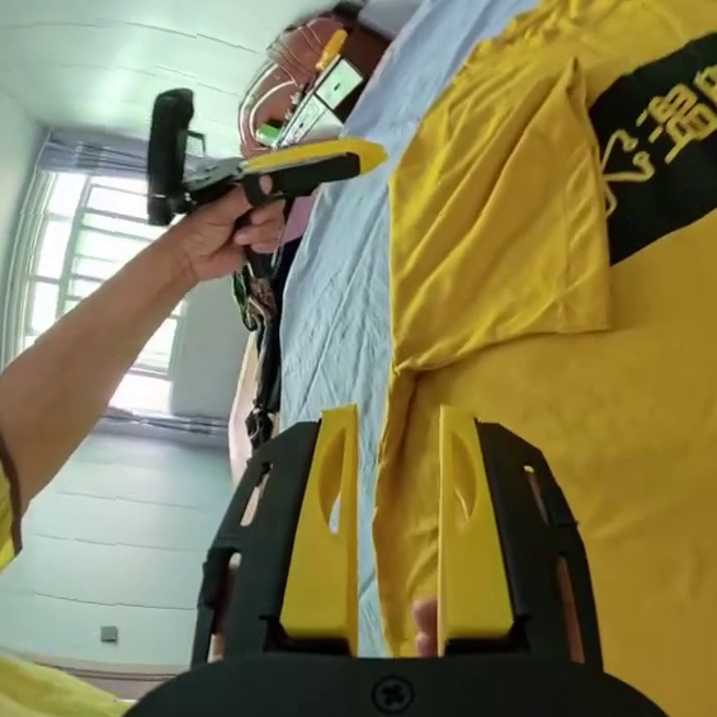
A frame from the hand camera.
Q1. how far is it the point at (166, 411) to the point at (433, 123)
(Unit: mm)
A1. 3955 millimeters

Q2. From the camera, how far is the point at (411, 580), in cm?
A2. 21.5 centimeters

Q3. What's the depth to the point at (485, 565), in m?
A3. 0.060 meters

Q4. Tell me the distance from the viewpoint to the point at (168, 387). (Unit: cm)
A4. 352.4 centimeters

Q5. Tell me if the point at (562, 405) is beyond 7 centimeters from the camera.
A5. yes

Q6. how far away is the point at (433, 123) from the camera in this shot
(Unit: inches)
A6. 13.6 inches

